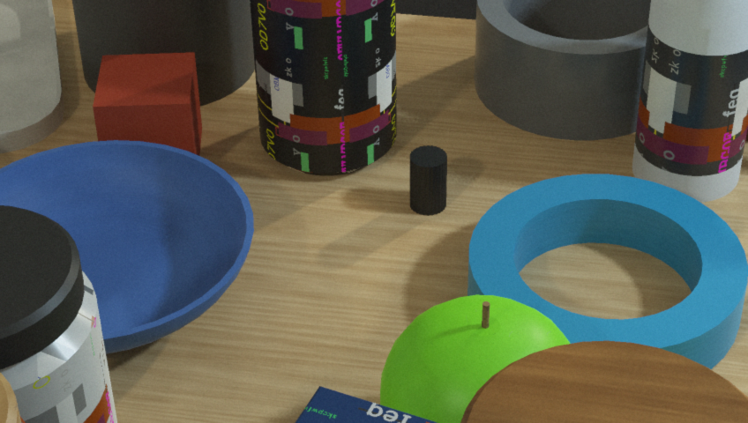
| Euclidean the cube at column 149, row 100–the bowl at column 140, row 229 (inches) | 2.3 |
| measured depth of the bowl at column 140, row 229 (inches) | 26.0 |
| d(the surface at column 163, row 210, the cap at column 428, row 180) (inches) | 4.6 |
| estimated depth of the cap at column 428, row 180 (inches) | 26.0 |
| larger camera distance the surface at column 445, row 352 or the cube at column 149, row 100 | cube at column 149, row 100 |
| range to the surface at column 163, row 210 (inches) | 26.1 |
